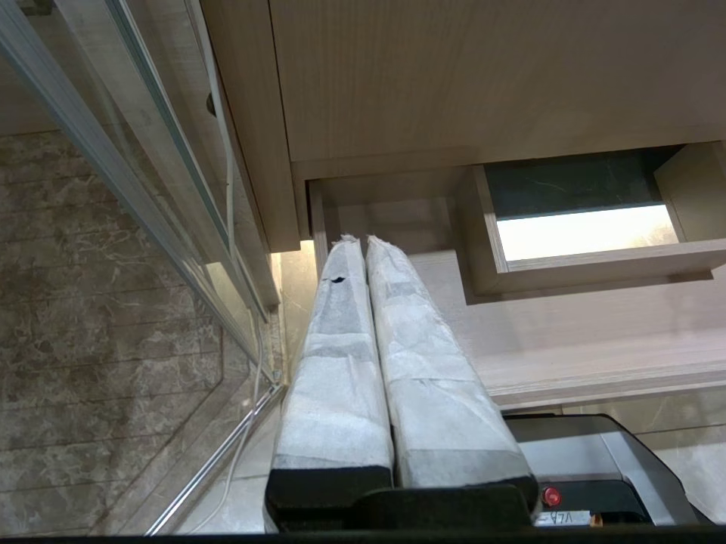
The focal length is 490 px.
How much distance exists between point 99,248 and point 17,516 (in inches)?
7.54

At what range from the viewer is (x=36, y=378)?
0.33m

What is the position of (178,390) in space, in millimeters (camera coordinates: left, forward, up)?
(133, 337, -85)

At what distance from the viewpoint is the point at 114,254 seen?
358mm

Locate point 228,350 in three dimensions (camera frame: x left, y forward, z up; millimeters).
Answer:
(100, 351, -58)

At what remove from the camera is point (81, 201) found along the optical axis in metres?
0.37

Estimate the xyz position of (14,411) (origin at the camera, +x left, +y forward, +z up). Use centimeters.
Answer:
(24.3, 31.7, -9.8)

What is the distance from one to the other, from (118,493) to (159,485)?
0.03 metres

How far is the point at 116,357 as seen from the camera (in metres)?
0.34

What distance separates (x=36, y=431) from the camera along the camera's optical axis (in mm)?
315

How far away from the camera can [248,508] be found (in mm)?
320

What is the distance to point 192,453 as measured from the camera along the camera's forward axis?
0.33m

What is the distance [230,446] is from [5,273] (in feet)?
0.70

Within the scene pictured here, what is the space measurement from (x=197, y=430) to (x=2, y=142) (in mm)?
282

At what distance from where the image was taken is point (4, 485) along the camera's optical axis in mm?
303

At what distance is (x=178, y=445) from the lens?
12.84 inches

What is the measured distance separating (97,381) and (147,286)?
76mm
